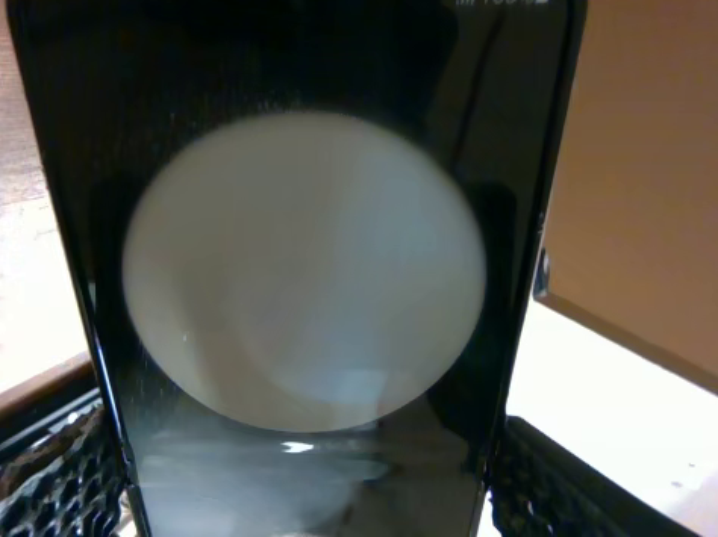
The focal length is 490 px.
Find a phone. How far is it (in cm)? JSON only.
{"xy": [152, 67], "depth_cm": 6.6}
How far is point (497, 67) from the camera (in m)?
0.067
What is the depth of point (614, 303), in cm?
79.1
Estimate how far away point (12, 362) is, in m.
0.338
